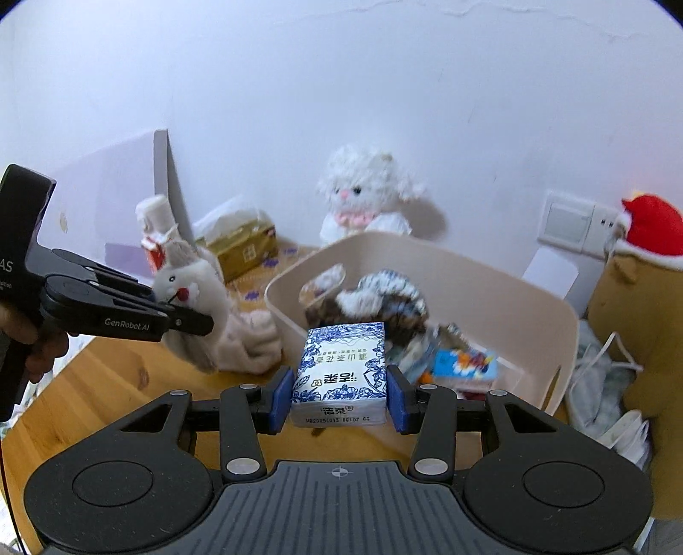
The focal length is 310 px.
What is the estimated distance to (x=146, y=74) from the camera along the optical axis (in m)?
0.522

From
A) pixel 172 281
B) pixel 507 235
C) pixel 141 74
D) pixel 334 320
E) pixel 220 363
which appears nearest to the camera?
pixel 172 281

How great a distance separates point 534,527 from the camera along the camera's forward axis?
0.116 feet

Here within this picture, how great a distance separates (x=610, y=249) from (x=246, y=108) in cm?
69.3

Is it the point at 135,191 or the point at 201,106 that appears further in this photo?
the point at 135,191

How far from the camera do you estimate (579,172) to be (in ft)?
1.159

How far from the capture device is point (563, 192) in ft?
1.261

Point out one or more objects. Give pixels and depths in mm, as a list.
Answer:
- pink cloth (252, 342): 387 mm
- blue-and-white tissue pack (342, 372): 134 mm
- small colourful box (465, 367): 287 mm

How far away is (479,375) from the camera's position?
10.82 inches

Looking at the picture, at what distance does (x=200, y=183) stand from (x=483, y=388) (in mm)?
702

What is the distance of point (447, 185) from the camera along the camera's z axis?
46.8 cm

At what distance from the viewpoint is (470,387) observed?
0.913 feet

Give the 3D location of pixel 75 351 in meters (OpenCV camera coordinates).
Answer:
(-0.495, 0.097, 0.446)

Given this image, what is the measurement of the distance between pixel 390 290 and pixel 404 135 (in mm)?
249

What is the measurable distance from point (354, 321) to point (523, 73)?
42.2 centimetres

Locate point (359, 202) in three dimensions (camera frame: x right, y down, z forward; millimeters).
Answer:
(29, -136, 427)

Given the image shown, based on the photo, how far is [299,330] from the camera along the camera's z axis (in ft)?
0.897

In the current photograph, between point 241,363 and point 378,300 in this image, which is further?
point 241,363
